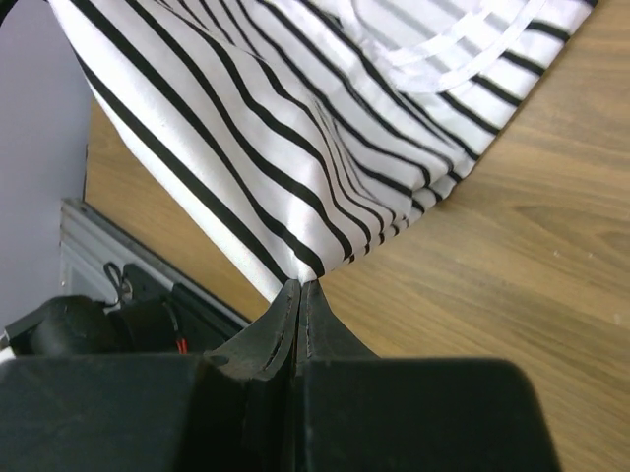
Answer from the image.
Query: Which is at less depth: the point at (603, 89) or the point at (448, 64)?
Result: The point at (603, 89).
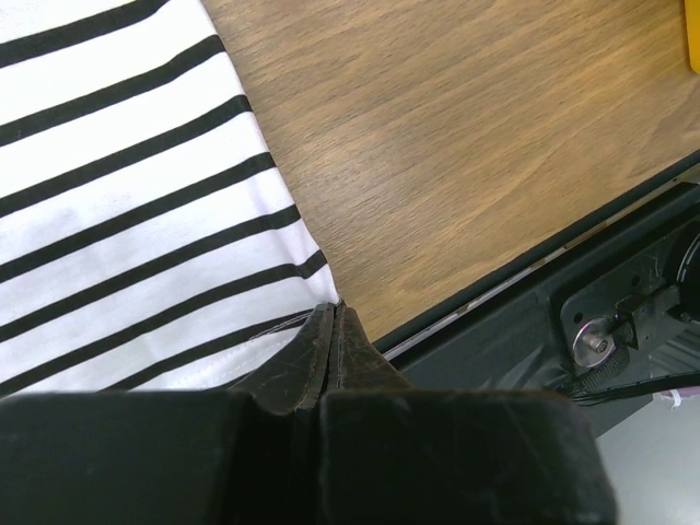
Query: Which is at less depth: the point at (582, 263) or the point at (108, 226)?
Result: The point at (108, 226).
